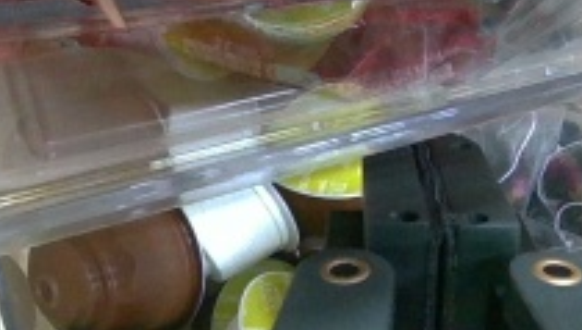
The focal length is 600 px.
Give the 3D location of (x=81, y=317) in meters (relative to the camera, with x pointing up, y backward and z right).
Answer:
(-0.041, -0.169, -0.055)

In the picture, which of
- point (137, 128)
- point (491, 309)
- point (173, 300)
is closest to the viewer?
point (491, 309)

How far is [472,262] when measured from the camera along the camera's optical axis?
0.080m

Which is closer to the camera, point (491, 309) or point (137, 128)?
point (491, 309)

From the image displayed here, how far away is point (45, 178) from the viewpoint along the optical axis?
146 mm

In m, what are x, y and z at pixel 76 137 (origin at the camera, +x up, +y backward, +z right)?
(0.006, -0.147, -0.049)

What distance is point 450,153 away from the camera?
0.107 m

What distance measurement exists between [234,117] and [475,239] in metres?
0.087

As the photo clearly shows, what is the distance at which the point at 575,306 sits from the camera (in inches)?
2.56

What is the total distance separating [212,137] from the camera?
15.7 centimetres

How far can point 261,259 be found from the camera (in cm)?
20.0

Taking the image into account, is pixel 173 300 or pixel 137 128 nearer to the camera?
pixel 137 128

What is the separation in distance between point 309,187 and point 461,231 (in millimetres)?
107

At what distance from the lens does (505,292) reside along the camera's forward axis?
7.4 cm

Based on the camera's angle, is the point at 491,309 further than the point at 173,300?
No

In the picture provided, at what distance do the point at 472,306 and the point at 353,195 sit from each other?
0.106 metres

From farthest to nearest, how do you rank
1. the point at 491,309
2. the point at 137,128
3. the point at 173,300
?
the point at 173,300
the point at 137,128
the point at 491,309

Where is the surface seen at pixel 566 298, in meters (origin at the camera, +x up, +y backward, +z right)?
(-0.016, -0.067, 0.033)

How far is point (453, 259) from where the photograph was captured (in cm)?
8.1

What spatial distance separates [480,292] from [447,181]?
21 millimetres

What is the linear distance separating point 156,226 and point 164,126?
40 mm

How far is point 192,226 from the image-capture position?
18.3cm

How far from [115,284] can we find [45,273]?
0.019 metres
